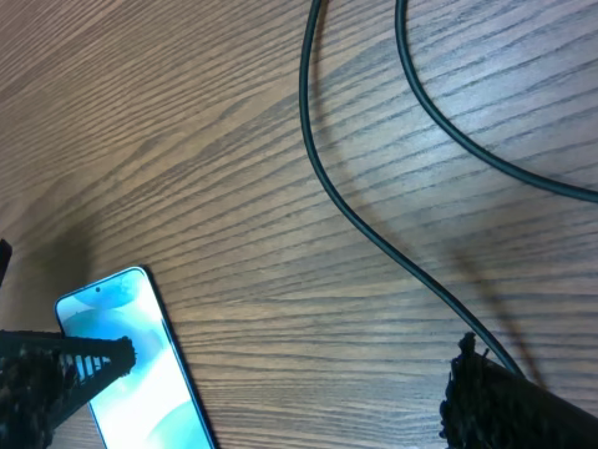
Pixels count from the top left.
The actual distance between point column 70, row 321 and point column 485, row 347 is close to 299 millimeters.
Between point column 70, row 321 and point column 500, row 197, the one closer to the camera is point column 500, row 197.
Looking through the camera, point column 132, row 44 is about 263 millimeters away.
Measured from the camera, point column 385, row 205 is 215 millimeters away.
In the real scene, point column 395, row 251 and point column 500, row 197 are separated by 53 millimeters, point to point.
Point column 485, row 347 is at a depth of 206 millimeters.
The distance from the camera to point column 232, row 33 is 234 millimeters.
